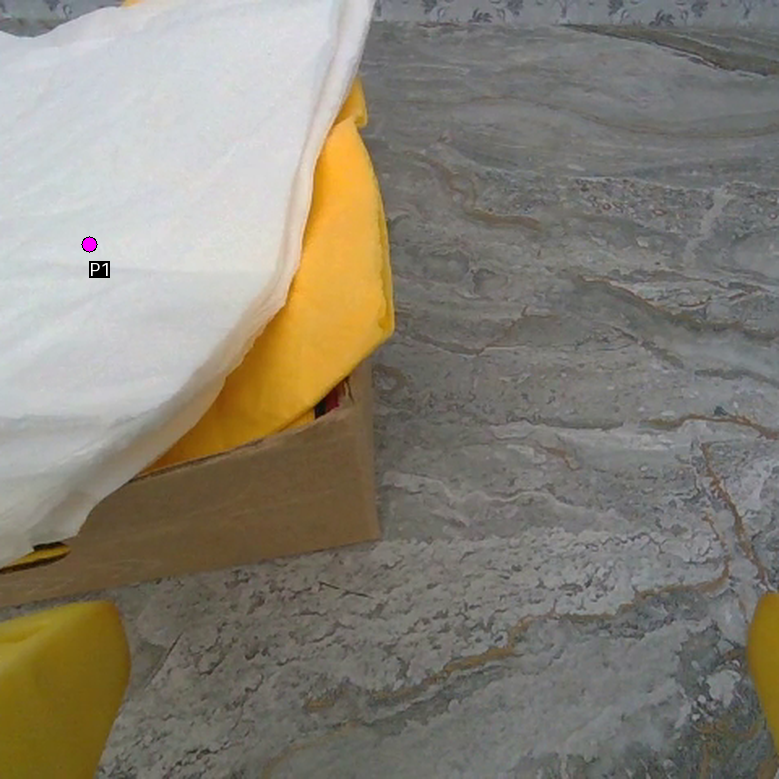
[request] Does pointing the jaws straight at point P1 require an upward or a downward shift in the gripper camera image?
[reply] up
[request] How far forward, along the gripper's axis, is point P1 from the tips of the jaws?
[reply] 92 mm
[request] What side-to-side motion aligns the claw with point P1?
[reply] left: 88 mm
